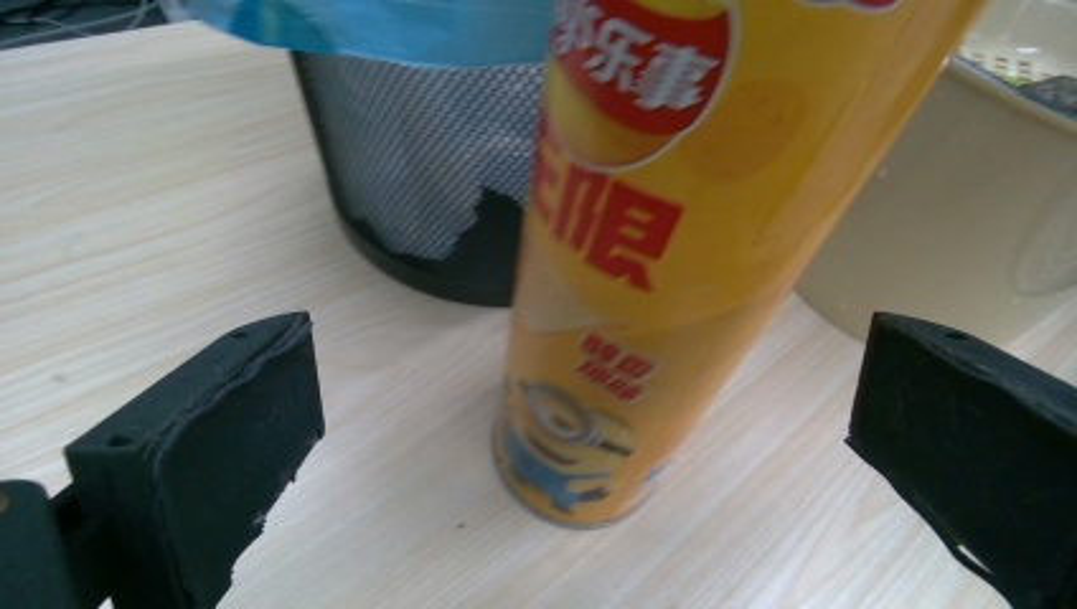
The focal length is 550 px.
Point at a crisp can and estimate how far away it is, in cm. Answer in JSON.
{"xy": [636, 255], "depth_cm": 10.9}
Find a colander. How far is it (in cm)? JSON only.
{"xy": [938, 229], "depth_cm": 22.9}
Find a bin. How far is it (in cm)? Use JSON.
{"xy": [420, 191], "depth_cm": 22.4}
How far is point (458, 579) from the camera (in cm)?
19.6
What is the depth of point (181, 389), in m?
0.065
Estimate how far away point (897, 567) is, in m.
0.215
